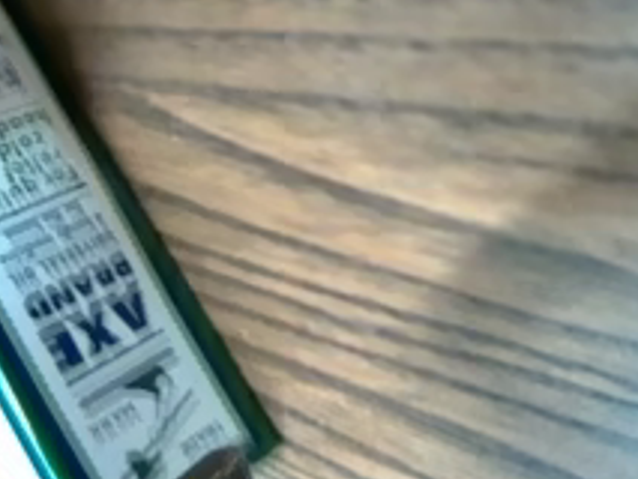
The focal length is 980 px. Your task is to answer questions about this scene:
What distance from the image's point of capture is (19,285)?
0.469 feet

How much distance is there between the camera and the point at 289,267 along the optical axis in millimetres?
139

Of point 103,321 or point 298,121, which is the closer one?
point 298,121

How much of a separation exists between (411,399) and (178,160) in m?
0.048

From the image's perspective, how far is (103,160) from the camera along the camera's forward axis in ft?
0.508

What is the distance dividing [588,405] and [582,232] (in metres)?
0.023

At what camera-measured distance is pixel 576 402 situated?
11.4 cm

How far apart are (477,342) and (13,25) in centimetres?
8.8

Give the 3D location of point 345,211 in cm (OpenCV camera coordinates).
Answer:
(0.4, -0.4, 12.7)

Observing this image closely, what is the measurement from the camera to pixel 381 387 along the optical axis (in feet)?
0.445

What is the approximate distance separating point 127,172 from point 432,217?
5.7 cm

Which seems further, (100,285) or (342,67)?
(100,285)

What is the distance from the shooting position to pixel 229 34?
0.128 m

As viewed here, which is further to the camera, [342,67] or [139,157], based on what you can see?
[139,157]

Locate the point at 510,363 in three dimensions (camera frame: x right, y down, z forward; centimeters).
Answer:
(2.4, 1.5, 11.8)

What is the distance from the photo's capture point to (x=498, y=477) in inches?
5.03

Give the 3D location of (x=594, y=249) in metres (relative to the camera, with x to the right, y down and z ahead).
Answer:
(0.030, 0.001, 0.104)

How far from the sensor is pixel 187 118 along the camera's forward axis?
0.140 m

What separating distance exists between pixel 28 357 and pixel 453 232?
6.2 cm

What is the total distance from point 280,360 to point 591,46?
74 millimetres

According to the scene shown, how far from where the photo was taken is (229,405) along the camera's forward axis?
0.504 feet
